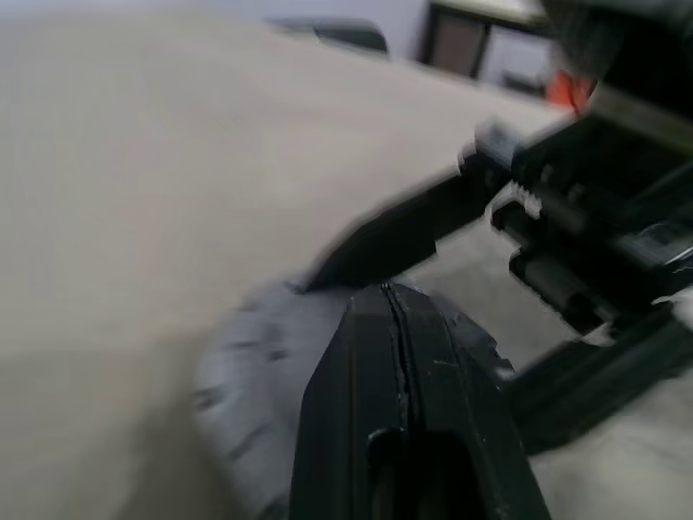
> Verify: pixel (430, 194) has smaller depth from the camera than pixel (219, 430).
Nope
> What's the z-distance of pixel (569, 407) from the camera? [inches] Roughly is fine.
Roughly 4 inches
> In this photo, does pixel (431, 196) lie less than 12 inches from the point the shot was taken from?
Yep
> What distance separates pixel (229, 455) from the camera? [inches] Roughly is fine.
Roughly 4 inches
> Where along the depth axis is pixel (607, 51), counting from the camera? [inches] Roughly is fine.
Roughly 4 inches
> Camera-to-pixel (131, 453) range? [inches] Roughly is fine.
Roughly 5 inches
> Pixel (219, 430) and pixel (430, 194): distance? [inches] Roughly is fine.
Roughly 4 inches
